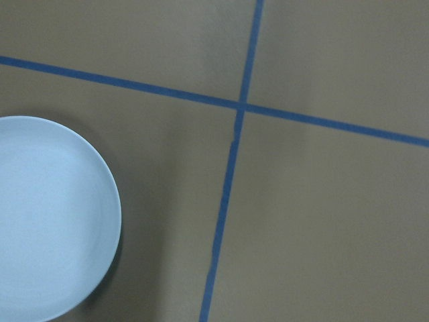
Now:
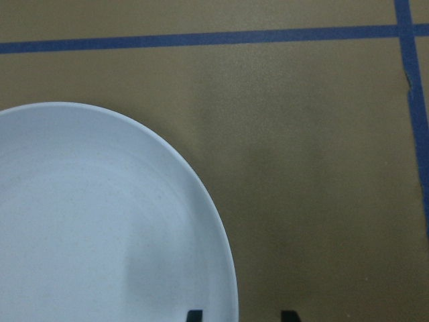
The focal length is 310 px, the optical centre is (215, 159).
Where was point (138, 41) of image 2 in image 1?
[92, 78]
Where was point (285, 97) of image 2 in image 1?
[169, 132]
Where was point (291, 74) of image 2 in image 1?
[175, 119]
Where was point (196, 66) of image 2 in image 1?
[124, 102]
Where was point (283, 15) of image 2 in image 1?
[179, 81]
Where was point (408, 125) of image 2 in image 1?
[226, 159]
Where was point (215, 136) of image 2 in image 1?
[127, 147]
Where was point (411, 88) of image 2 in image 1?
[233, 140]
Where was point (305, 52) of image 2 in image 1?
[186, 108]
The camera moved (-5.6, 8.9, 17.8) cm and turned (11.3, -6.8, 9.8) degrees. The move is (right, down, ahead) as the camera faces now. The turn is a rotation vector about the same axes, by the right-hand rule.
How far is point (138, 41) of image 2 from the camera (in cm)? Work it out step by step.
Same point in image 1: (92, 78)
Lens distortion: small
Corrected for the turn = (92, 78) rotated by (-11.3, 6.8, -9.8) degrees = (129, 160)
Disparity in y = 160 − 41 = 119 px
Pixels from centre = 160 − 159 = 1 px
Depth = (focal length × move down − pixels from centre × move ahead) ÷ disparity = (310 × 8.9 − 1 × 17.8) ÷ 119 = (2759 − 17.8) ÷ 119 = 2741.2 ÷ 119 = 23.0 cm
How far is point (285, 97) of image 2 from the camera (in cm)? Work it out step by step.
Same point in image 1: (169, 132)
Lens distortion: small
Corrected for the turn = (169, 132) rotated by (-11.3, 6.8, -9.8) degrees = (207, 198)
Disparity in y = 198 − 97 = 101 px
Pixels from centre = 198 − 159 = 39 px
Depth = (focal length × move down − pixels from centre × move ahead) ÷ disparity = (310 × 8.9 − 39 × 17.8) ÷ 101 = (2759 − 694.2) ÷ 101 = 2064.8 ÷ 101 = 20.4 cm
